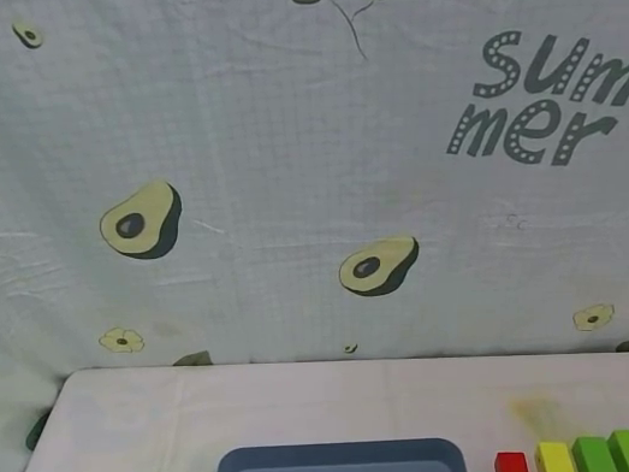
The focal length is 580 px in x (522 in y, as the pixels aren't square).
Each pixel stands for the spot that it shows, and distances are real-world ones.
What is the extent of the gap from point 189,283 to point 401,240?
25.3cm

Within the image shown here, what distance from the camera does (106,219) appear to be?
0.605m

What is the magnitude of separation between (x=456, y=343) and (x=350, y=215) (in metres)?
0.266

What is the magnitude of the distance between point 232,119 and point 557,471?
0.519 metres

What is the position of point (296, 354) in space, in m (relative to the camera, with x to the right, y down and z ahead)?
(-0.025, 0.179, 0.770)

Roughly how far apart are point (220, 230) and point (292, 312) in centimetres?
16.3

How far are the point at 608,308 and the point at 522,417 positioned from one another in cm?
19.6

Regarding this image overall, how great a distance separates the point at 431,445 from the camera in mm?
644

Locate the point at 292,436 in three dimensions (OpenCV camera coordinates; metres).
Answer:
(-0.026, 0.264, 0.656)

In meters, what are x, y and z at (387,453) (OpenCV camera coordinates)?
(0.085, 0.279, 0.637)

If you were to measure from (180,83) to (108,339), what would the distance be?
1.263 ft

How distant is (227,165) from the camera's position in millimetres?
588

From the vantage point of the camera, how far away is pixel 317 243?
0.661 m

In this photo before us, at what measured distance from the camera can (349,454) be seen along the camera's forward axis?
2.096 ft

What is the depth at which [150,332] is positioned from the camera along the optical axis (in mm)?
729

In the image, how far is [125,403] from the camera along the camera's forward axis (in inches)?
28.05

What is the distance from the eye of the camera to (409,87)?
1.820 feet

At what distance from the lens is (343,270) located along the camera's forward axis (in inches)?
26.96
